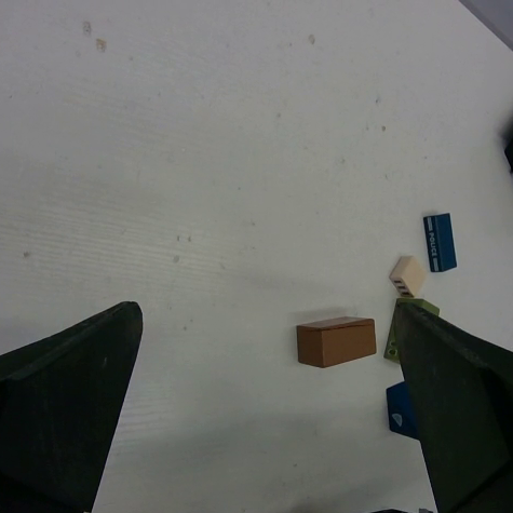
Name the object, the reddish brown block at column 336, row 342 or the dark blue block at column 441, row 242, that is closer to the gripper's fingertips. -> the reddish brown block
Which horizontal way, in image terms, does the small tan block at column 406, row 275 need to be moved to align with the gripper? -> left
Does a forward translation of 400mm carry the gripper's fingertips past the point level with the small tan block at column 406, row 275? Write 1 for yes and 0 for no. -> 1
